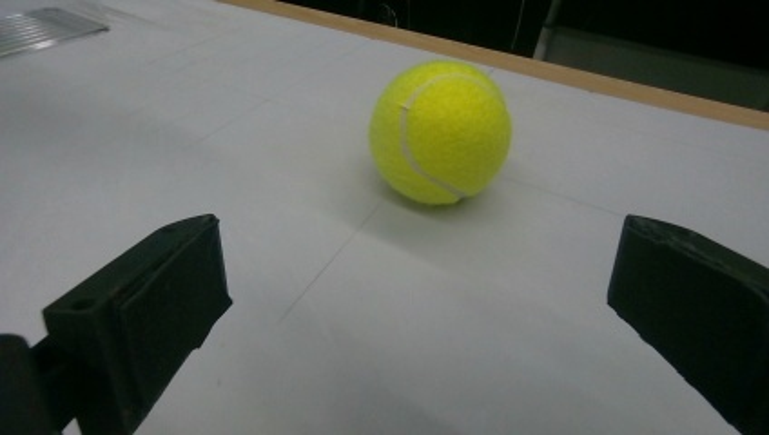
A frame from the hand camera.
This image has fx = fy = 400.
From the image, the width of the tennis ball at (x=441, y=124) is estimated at 2.4 in.
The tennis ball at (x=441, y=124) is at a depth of 6.2 in.
